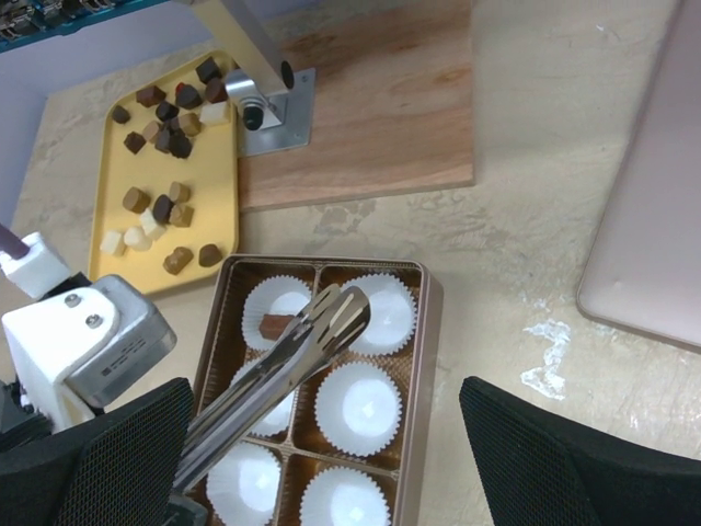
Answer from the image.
Q1. How much more depth does the surface at (471, 133) have than the surface at (383, 445)? Give it in mm. Answer in a sentence.
A1. It's 72 millimetres deeper.

Q2. How much more depth does the surface at (250, 342) have than the surface at (283, 454)? Give it in mm. Answer in a sentence.
A2. It's 72 millimetres deeper.

Q3. How much more depth does the surface at (197, 255) have than the surface at (310, 419)? Give it in mm. Answer in a sentence.
A3. It's 123 millimetres deeper.

Q4. Where along the depth axis is the surface at (225, 250), counting from the camera? Give it in mm. Answer in a sentence.
A4. I'd say 501 millimetres.

Q5. how far apart the surface at (383, 445) and the surface at (225, 250)
Give it in mm. Tell me briefly.
A5. 259 millimetres or so.

Q6. Distance, the surface at (250, 342) to the surface at (283, 454)? Give it in mm. Tell me briefly.
A6. Estimated: 114 millimetres.

